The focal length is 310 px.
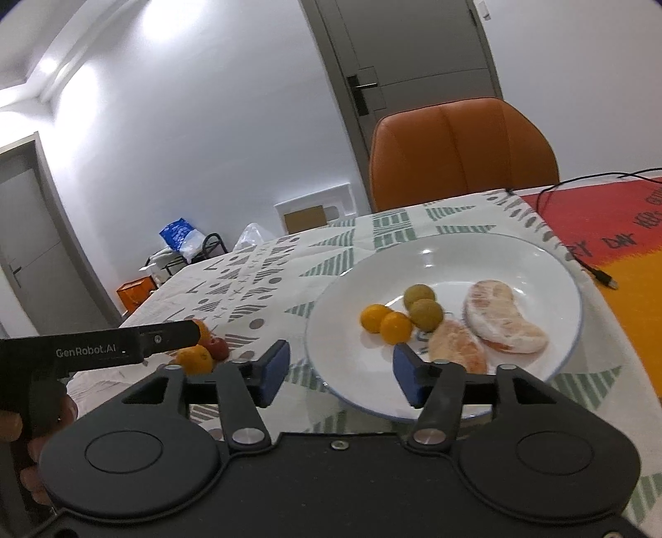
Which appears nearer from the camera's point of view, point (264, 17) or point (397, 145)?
point (397, 145)

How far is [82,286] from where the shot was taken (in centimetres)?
210.2

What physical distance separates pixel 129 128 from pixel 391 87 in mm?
1805

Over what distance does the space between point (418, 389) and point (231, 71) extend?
1.938 m

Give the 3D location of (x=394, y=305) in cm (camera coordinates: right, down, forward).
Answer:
(5.0, 2.9, 27.9)

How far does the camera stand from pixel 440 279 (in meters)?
0.282

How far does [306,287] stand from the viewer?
36.8 cm

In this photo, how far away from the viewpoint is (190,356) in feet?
0.865

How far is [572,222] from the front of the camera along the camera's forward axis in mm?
317

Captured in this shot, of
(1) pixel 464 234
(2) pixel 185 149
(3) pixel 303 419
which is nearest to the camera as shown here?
(3) pixel 303 419

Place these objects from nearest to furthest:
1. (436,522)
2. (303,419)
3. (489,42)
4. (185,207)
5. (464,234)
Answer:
1. (436,522)
2. (303,419)
3. (464,234)
4. (489,42)
5. (185,207)

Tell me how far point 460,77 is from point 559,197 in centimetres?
134.1

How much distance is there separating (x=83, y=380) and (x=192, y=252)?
5.332 ft

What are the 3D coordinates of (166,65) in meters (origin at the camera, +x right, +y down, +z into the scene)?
(-1.120, -1.346, 1.426)

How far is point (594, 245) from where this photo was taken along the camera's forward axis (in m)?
0.262

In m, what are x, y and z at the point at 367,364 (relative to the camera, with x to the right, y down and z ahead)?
(0.021, 0.069, 0.226)

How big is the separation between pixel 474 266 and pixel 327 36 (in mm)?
1641

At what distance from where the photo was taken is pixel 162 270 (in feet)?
6.596

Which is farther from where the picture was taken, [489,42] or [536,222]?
[489,42]

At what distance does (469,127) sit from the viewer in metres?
0.671

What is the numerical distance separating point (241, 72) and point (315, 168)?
752mm

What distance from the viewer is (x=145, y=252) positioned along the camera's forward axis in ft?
7.063

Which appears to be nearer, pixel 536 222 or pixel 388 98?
pixel 536 222
